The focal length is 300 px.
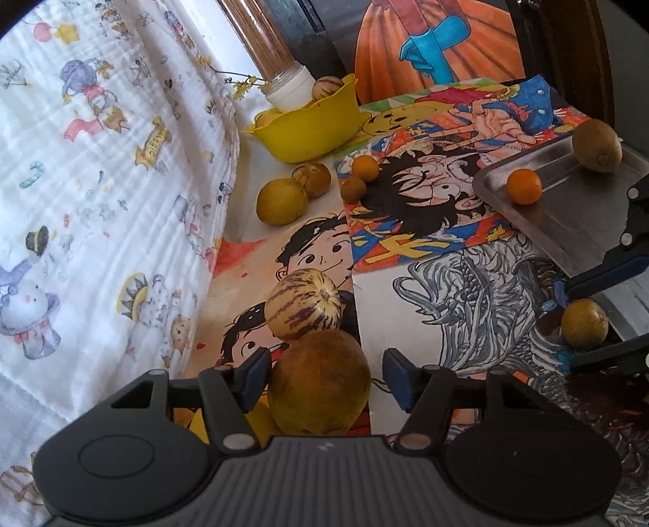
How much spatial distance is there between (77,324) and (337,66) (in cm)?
81.7

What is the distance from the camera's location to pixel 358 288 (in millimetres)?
206

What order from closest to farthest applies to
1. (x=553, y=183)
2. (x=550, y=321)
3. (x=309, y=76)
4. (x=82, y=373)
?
1. (x=82, y=373)
2. (x=550, y=321)
3. (x=553, y=183)
4. (x=309, y=76)

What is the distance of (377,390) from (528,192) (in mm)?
190

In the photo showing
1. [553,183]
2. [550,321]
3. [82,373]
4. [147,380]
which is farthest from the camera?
[553,183]

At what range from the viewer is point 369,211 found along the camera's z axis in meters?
0.29

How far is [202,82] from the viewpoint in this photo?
1.011ft

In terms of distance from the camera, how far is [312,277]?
186 mm

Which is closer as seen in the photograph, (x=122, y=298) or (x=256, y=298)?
(x=122, y=298)

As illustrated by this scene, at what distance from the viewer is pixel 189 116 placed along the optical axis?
294 millimetres

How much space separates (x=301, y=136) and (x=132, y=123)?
26.7 centimetres

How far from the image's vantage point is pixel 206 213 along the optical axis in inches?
11.10

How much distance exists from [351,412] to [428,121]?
0.38 meters

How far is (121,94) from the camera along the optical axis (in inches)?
6.54

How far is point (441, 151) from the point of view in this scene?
0.32 m

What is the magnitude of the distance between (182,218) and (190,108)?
7.08 inches

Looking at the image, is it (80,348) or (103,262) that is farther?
(103,262)

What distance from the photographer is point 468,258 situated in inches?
7.58

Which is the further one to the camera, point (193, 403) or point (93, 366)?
point (93, 366)

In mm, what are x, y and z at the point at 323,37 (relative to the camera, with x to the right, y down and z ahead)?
(-11, -631, 592)

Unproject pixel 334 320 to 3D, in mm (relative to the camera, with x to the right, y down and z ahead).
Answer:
(4, 24, 179)

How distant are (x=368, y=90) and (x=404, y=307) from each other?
75.4 cm

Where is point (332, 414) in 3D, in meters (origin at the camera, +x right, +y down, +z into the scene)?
(0.002, 0.057, 0.120)
